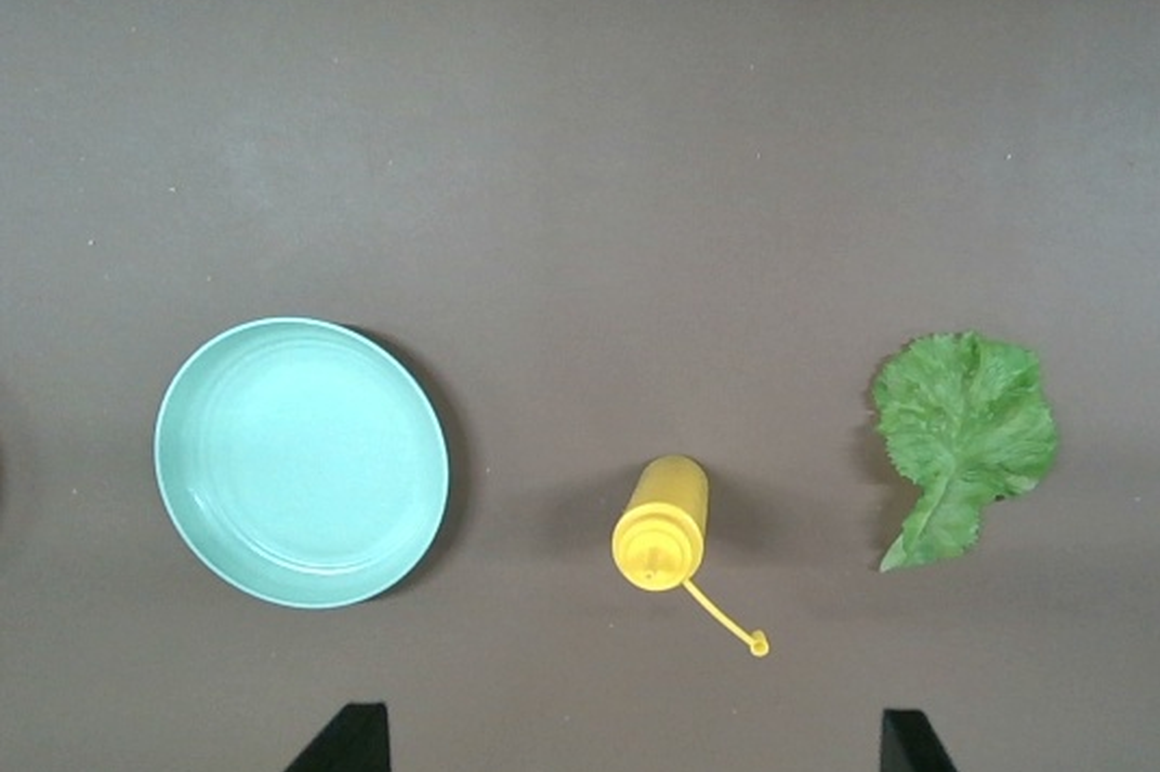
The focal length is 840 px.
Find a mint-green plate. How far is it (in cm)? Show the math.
Pixel: (299, 450)
Edges: (156, 462), (446, 462)
Size in the image = 446 − 156 = 290 px
Real size ≈ 19.6 cm
Depth = focal length × real size / size in the image = 840 × 19.6 / 290 = 56.8 cm
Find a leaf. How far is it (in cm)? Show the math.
Pixel: (968, 431)
Edges: (961, 333), (971, 545)
Size in the image = √((971 − 961)² + (545 − 333)²) = 212 px
Real size ≈ 14.3 cm
Depth = focal length × real size / size in the image = 840 × 14.3 / 212 = 56.7 cm
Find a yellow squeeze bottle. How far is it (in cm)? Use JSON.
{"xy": [661, 528], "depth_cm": 42.6}
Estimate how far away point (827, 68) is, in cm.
52.5
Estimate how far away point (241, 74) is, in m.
0.54
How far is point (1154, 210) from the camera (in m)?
0.53
